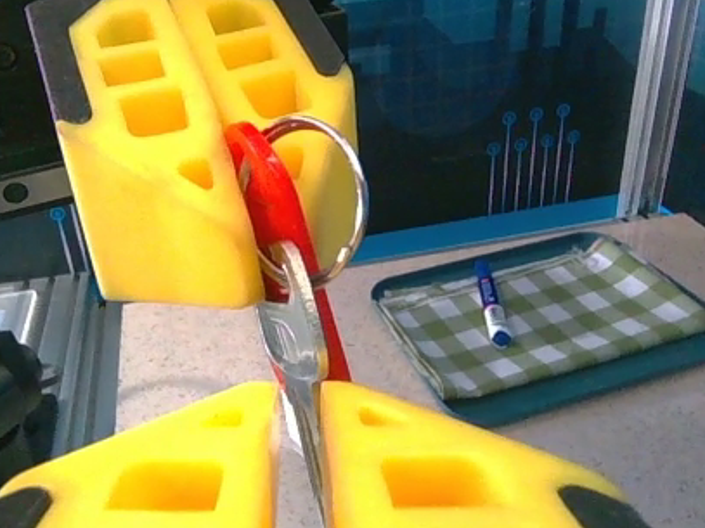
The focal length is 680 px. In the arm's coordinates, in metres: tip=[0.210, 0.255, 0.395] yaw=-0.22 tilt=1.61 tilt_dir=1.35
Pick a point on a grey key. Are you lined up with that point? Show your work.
Grey key: at (297, 348)
Spot straight below the gripper: (298, 416)
Offset right in the image ≈ 0.000 m
Offset up in the image ≈ 0.007 m
Image right, in the arm's axes = (cos(yaw), sin(yaw)) = (cos(-0.22), sin(-0.22)) = (0.976, -0.218)
Image up, in the arm's axes = (-sin(yaw), cos(yaw)) = (0.218, 0.976)
Move = offset right × image right + offset up × image up = 0.000 × (0.976, -0.218) + 0.007 × (0.218, 0.976) = (0.002, 0.007) m
New position = tip + move = (0.210, 0.255) + (0.002, 0.007) = (0.212, 0.262) m
Length of the move = √(0.002² + 0.007²) = 0.007 m
Lined up (within 0.02 m)? 0.007 < 0.02, so yes
